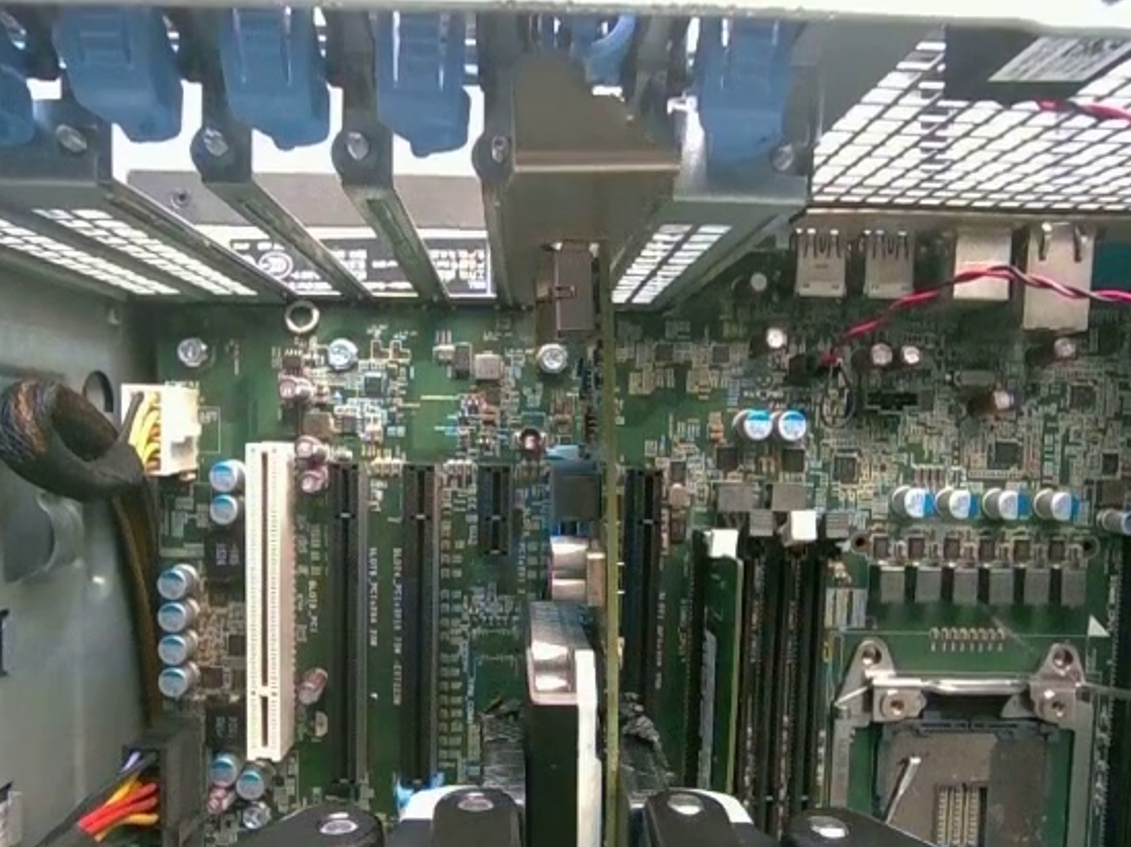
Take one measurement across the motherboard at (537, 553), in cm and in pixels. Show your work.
Actual span ≈ 27.4 cm
Endpoints: (163, 529), (1119, 591)
Apparent span = √((1119 - 163)² + (591 - 529)²) = 958 px
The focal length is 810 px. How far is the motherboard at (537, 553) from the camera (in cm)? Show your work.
Distance from the camera = focal length × actual span / apparent span = 810 × 27.4 / 958 = 23.2 cm
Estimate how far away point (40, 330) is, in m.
0.183
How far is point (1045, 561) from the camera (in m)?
0.230
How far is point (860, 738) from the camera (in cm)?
23.3
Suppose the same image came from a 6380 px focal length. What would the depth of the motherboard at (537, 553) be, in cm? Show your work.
Distance from the camera = focal length × actual span / apparent span = 6380 × 27.4 / 958 = 182.5 cm
